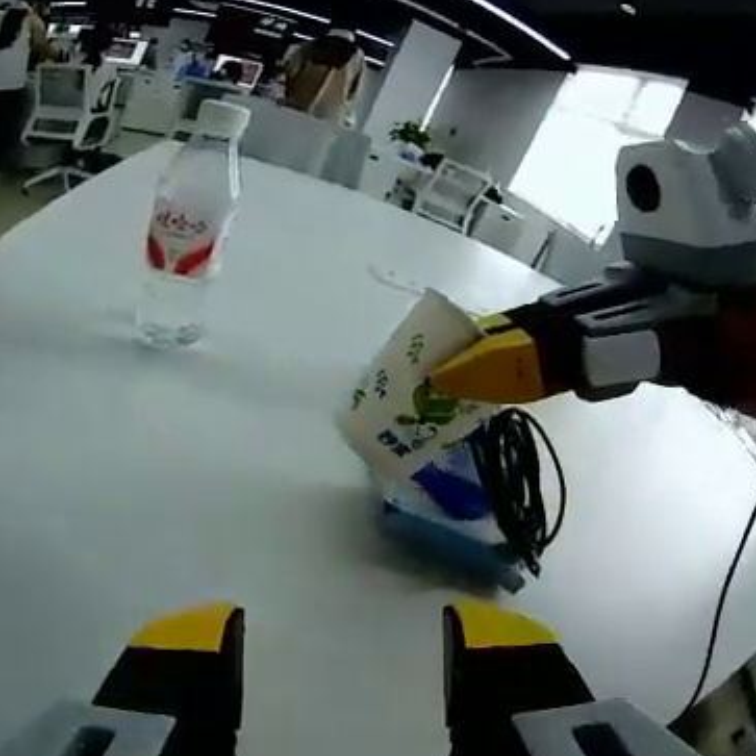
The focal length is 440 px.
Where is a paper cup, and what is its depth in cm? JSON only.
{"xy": [398, 421], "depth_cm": 19.5}
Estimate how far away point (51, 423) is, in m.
0.211
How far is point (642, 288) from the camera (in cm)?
15.6
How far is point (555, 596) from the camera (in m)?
0.261
